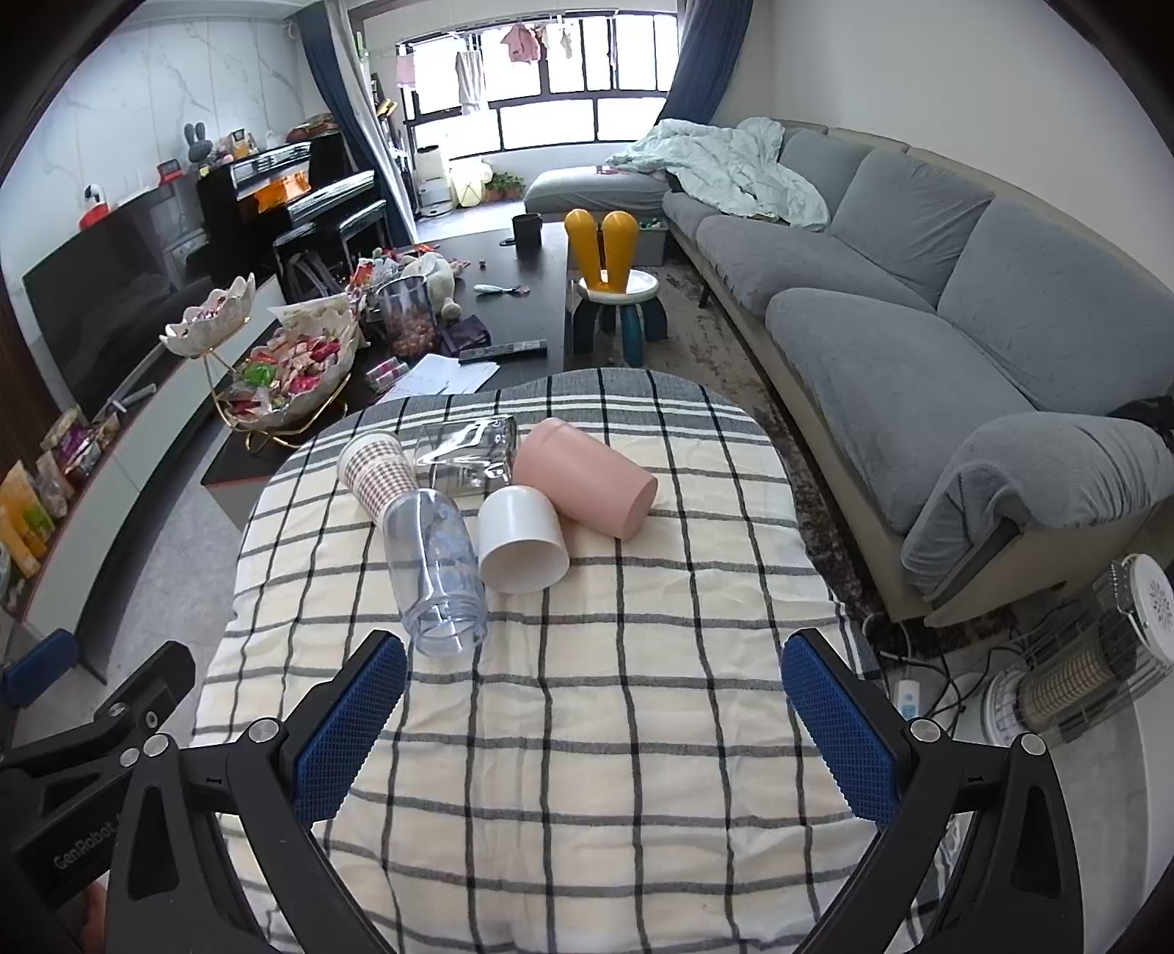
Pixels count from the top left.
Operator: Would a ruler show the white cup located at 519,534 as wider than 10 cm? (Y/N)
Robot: N
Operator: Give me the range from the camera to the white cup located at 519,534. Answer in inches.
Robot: 12.4 in
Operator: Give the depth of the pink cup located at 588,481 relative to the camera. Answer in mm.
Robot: 352 mm
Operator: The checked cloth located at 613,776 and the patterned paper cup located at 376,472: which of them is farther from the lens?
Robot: The patterned paper cup
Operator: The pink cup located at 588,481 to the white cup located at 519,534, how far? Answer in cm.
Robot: 7.2 cm
